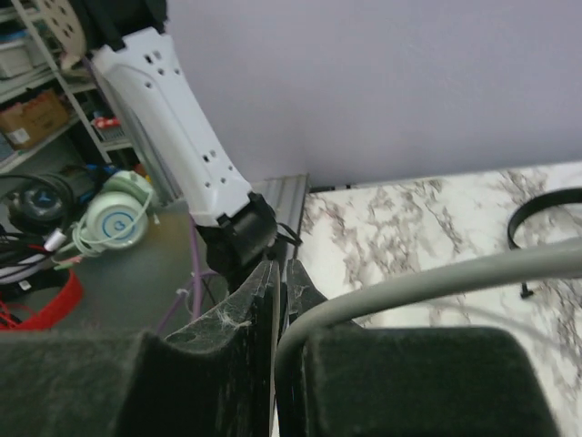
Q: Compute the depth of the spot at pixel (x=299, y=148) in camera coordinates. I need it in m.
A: 0.685 m
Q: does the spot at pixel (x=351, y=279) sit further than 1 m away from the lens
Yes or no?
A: no
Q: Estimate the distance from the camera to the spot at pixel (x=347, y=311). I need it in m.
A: 0.070 m
